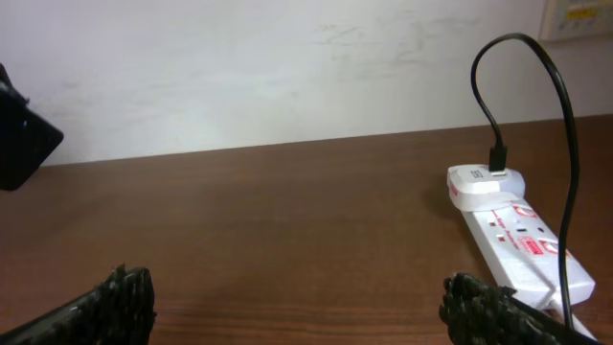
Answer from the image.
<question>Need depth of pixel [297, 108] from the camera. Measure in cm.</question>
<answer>61.1 centimeters</answer>
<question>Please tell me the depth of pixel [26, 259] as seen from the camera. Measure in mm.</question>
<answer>421 millimeters</answer>
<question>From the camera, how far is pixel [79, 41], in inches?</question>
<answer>23.3 inches</answer>
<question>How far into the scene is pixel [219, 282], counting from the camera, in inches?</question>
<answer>13.2 inches</answer>
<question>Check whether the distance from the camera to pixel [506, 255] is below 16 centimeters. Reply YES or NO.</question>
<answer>NO</answer>
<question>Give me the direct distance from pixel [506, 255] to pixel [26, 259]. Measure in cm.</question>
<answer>58.2 centimeters</answer>
